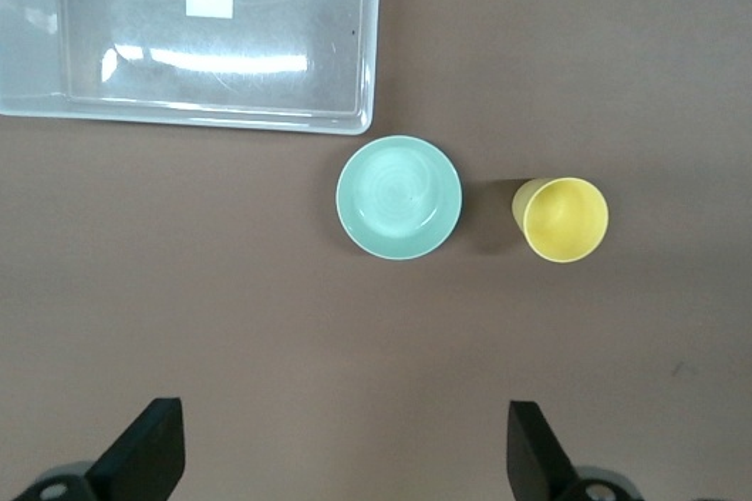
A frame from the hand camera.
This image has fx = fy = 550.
If air were blown at the cup from the outside inward toward the photo's middle, which way would the cup be pushed, right or left? Answer in JSON. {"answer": "left"}
Should the camera pan right to bring the cup to the centre of the shot? Answer in JSON. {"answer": "yes"}
